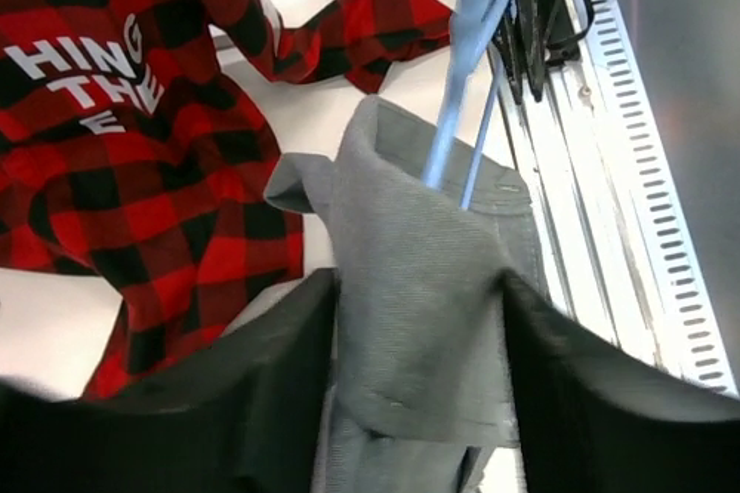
> from the fingertips, is the shirt at [418, 282] under 1 inch away
Format: JSON
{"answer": true}
